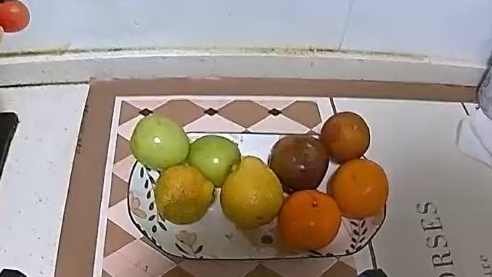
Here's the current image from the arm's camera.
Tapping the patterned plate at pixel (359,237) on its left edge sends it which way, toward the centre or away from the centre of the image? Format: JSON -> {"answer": "away from the centre"}
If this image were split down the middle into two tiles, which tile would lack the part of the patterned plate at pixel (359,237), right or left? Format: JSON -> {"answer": "left"}
